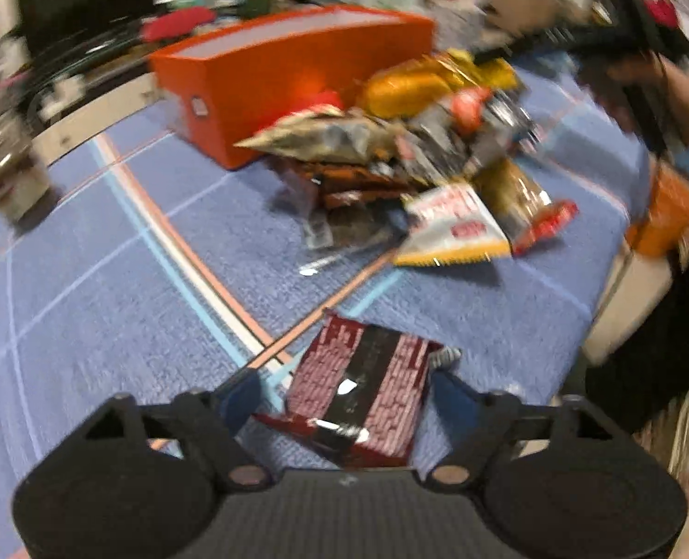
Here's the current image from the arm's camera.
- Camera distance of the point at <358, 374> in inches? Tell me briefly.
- 5.5 inches, roughly.
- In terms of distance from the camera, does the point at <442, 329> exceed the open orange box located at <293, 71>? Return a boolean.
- False
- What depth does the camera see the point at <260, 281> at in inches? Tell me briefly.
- The point at <260, 281> sits about 7.7 inches away.
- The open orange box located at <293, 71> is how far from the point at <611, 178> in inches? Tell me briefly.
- Best guess: 13.2 inches.
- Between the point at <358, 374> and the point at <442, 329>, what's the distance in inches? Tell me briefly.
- The distance is about 2.3 inches.
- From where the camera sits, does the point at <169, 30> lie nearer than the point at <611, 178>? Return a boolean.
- False
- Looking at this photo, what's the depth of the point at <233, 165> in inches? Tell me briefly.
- Its depth is about 10.4 inches.
